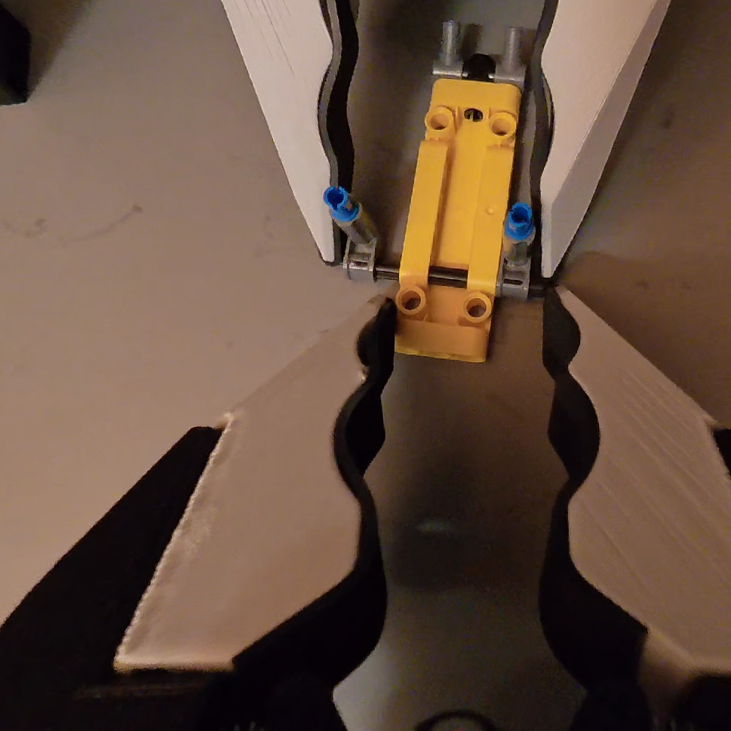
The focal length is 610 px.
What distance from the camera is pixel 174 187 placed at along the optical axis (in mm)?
178

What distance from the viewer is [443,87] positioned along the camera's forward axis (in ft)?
0.516

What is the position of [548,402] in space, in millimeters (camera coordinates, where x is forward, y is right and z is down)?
(142, 46, 9)

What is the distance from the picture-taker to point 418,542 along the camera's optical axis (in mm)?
142

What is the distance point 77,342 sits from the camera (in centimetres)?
17.2

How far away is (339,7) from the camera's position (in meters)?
0.122

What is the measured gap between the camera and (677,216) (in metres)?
0.146

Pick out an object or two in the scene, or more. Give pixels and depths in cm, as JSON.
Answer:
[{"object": "small yellow brick assembly", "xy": [460, 209], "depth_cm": 15.4}]

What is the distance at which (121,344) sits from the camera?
0.556 feet

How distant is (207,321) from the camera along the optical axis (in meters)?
0.166

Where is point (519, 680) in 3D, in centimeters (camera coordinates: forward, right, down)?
(13.0, 3.5, 7.0)
